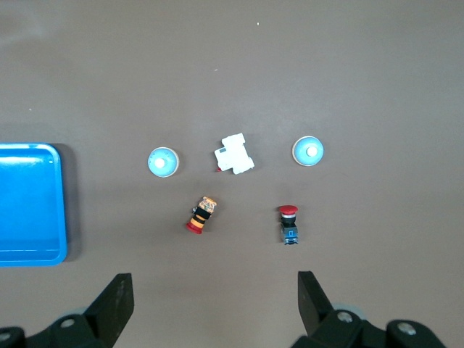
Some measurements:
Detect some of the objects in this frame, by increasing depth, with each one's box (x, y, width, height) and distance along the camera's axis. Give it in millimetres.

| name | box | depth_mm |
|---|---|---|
| blue round cup | [148, 147, 31, 31] | 567 |
| white plastic toy | [215, 133, 39, 42] | 572 |
| small toy figurine | [279, 205, 19, 40] | 585 |
| small toy figurine | [186, 196, 31, 38] | 589 |
| blue plastic tray | [0, 144, 67, 123] | 618 |

